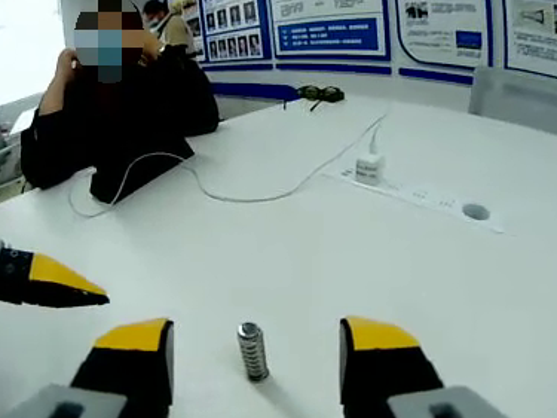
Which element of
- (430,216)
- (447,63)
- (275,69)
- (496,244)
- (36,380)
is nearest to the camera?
(36,380)

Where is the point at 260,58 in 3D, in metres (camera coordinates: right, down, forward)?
(-0.164, -1.483, 2.845)

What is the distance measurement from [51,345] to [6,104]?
4603mm

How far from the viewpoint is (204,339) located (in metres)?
0.235

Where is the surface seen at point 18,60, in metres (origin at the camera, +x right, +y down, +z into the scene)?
(-3.493, -1.900, 2.746)

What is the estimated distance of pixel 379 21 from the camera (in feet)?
6.085

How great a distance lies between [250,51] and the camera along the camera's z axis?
9.532 feet

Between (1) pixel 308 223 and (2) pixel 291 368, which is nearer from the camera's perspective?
(2) pixel 291 368

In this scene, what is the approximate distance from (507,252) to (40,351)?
0.482 meters

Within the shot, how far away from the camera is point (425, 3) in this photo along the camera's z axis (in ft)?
5.089

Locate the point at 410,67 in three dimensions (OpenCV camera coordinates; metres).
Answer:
(0.943, -0.955, 1.883)

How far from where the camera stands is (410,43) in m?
1.788

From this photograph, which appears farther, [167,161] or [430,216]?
[167,161]

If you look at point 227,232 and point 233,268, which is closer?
point 233,268

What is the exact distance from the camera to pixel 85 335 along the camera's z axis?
22.9cm

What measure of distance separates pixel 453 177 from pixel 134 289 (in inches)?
18.66

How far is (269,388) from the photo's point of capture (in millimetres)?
195

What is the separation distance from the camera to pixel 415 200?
0.401m

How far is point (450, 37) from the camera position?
5.137ft

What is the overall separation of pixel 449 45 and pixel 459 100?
0.371m

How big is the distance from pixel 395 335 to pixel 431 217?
0.311m

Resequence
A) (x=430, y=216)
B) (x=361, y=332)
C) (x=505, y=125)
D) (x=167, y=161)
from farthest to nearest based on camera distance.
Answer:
(x=505, y=125) > (x=167, y=161) > (x=430, y=216) > (x=361, y=332)

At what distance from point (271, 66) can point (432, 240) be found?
9.409 ft
